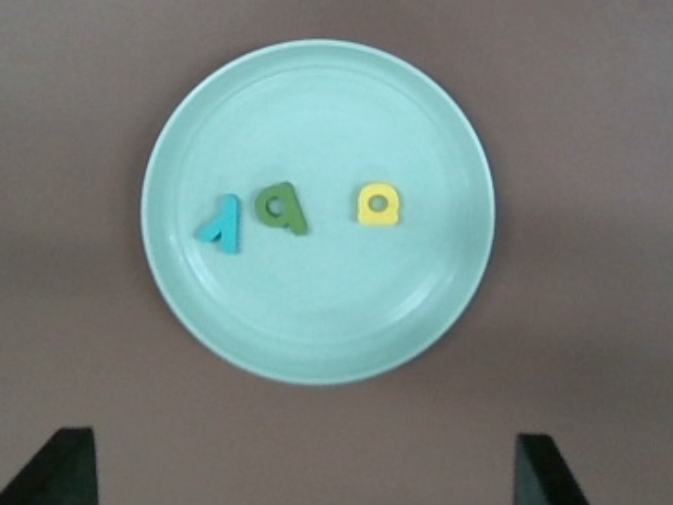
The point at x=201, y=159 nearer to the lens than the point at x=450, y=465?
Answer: yep
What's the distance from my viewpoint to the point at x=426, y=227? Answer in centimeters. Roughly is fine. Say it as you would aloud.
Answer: forty-two centimetres
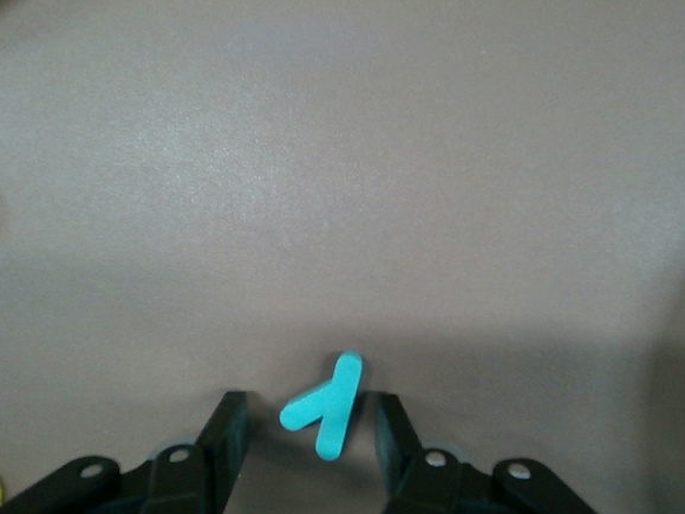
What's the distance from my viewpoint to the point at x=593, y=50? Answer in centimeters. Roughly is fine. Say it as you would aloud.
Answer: fifteen centimetres
